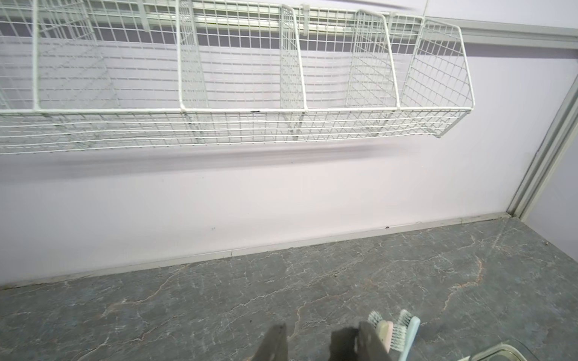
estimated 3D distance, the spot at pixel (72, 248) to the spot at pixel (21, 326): 12 centimeters
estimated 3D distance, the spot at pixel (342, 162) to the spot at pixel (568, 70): 52 centimeters
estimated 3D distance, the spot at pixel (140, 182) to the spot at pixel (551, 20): 78 centimeters
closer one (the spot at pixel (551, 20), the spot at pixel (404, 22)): the spot at pixel (404, 22)
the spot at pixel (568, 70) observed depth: 49 centimeters
